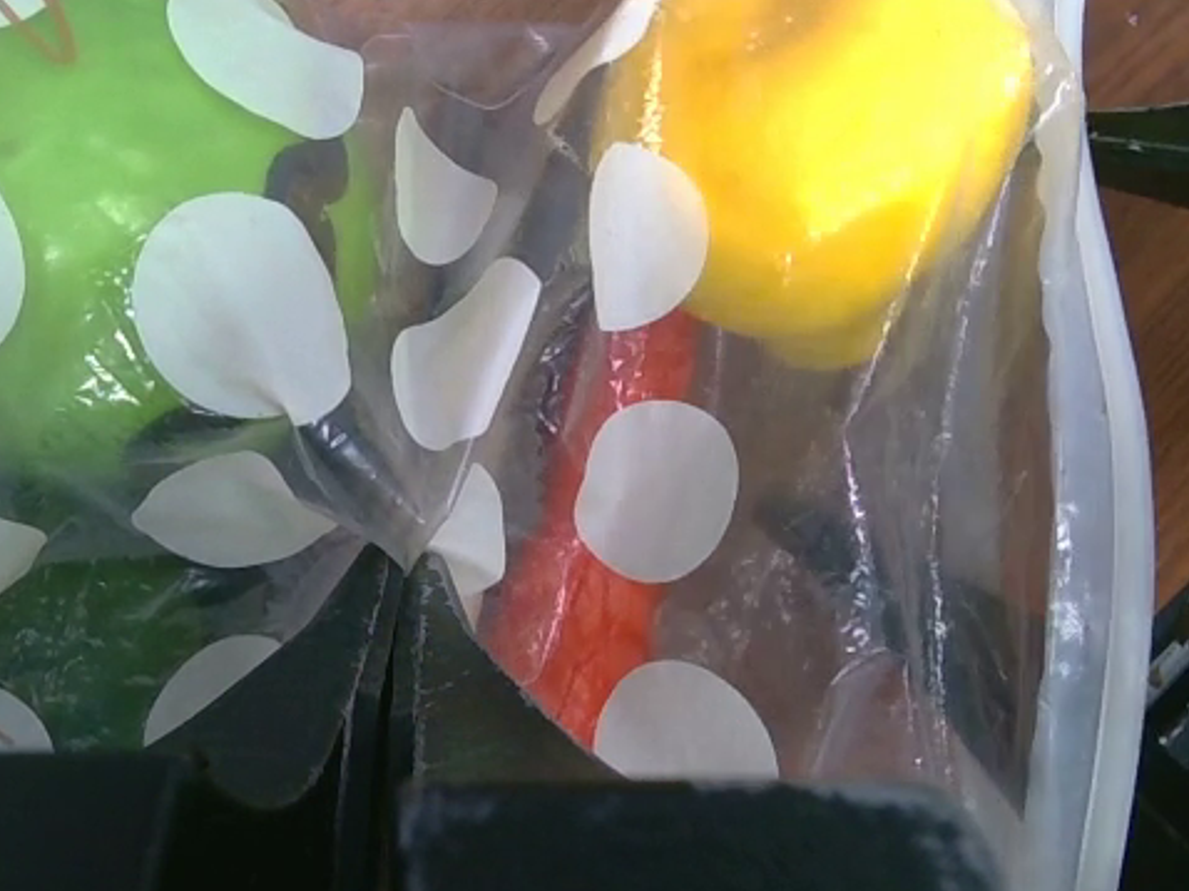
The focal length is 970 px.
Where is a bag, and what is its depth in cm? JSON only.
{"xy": [396, 553], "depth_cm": 13.6}
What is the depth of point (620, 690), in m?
0.15
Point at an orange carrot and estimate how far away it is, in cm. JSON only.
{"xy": [583, 558], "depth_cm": 15.4}
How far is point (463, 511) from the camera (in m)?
0.14
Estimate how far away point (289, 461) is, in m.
0.12
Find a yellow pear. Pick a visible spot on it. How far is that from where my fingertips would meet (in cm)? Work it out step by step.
Where the fingertips would meet: pixel (405, 569), depth ~ 14.8 cm
Yellow pear: pixel (817, 103), depth ~ 14.7 cm
Ahead = object depth - fingertip depth = 14.7 - 14.8 = -0.1 cm
Right of the fingertips ~ 6.3 cm
Down from the fingertips ~ -7.1 cm
Total distance = sqrt(ahead**2 + right**2 + down**2) = sqrt((-0.1)**2 + 6.3**2 + (-7.1)**2) = 9.5 cm
